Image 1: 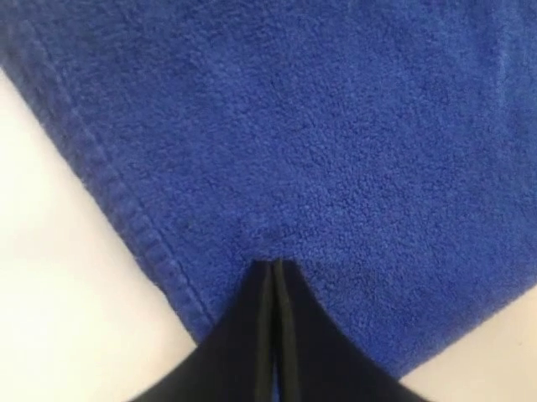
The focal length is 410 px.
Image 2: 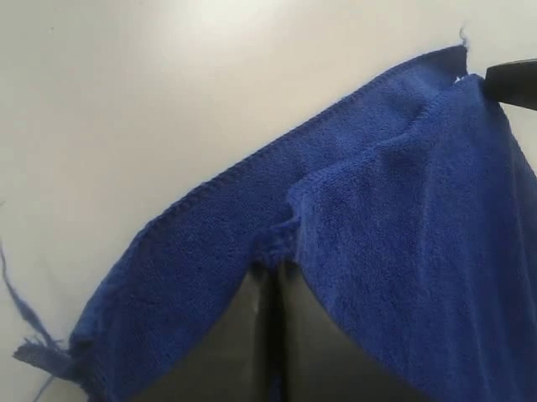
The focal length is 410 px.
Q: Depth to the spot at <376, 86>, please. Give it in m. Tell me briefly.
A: 0.251 meters, roughly.
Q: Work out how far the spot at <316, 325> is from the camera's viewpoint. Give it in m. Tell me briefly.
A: Roughly 0.082 meters from the viewpoint.
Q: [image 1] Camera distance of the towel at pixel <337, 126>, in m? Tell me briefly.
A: Approximately 0.127 meters.
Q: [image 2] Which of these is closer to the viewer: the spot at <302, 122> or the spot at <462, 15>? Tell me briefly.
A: Pretty sure it's the spot at <302, 122>.
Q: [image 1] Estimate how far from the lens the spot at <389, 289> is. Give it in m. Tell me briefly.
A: It's roughly 0.129 meters from the lens.
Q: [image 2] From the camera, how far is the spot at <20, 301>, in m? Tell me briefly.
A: Looks like 0.140 meters.
